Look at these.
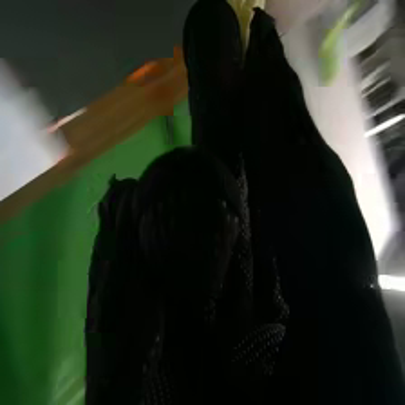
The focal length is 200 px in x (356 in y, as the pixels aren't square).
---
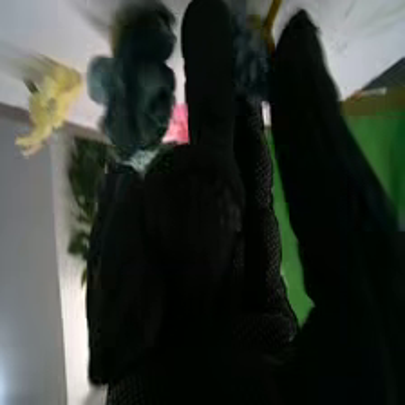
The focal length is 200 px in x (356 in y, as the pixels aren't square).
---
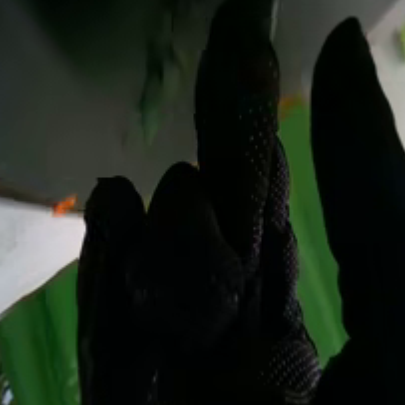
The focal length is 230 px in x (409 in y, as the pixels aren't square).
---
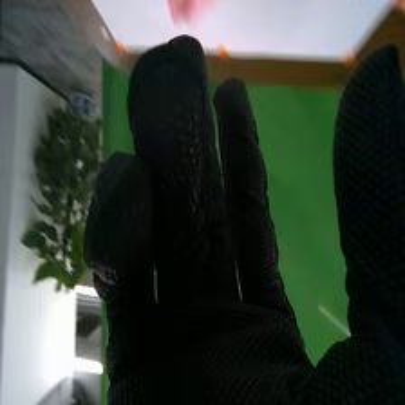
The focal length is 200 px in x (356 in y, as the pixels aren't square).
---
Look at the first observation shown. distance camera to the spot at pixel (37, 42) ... 16.6 centimetres.
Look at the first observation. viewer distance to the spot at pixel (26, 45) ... 16.2 centimetres.
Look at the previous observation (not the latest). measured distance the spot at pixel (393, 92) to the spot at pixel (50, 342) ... 287.3 centimetres.
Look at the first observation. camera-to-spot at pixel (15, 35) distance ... 15.2 centimetres.
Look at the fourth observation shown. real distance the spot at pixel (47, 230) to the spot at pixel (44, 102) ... 88.5 centimetres.
